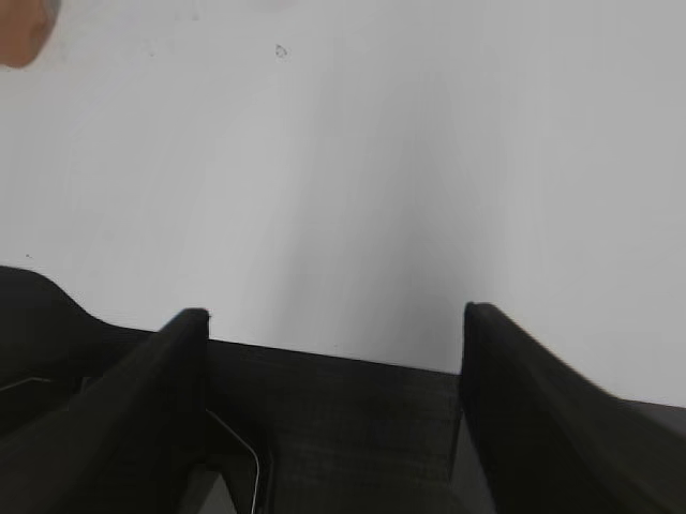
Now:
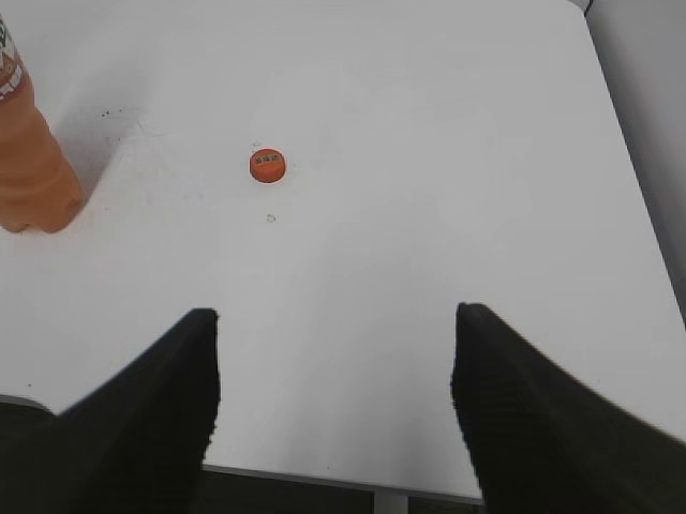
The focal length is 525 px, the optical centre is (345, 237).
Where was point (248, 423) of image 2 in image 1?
[256, 299]
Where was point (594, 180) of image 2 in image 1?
out of view
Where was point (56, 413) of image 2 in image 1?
[56, 281]
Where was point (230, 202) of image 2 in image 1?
[229, 29]
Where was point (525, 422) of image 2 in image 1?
on the gripper
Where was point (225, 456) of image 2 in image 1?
[234, 331]
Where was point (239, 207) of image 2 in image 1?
[239, 35]
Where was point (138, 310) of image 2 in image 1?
[130, 168]
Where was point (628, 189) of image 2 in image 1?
out of view
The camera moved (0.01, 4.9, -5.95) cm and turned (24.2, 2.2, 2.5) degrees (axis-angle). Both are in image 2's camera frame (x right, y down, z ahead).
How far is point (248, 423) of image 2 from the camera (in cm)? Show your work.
In image 1: (256, 299)
Lens distortion: small
Without the rotation = (256, 299) rotated by (-24.2, -2.2, -2.5) degrees = (227, 559)
Shift in y = 559 − 423 = 136 px
Pixels from centre = 559 − 237 = 322 px
Depth = (focal length × move down − pixels from centre × move ahead) ÷ shift = (525 × 4.9 − 322 × (-5.95)) ÷ 136 = (2572.5 − (-1915.9)) ÷ 136 = 4488.4 ÷ 136 = 33.0 cm
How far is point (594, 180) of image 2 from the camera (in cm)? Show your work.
In image 1: out of view, so can't triangulate
Estimated depth ≈ 47.9 cm
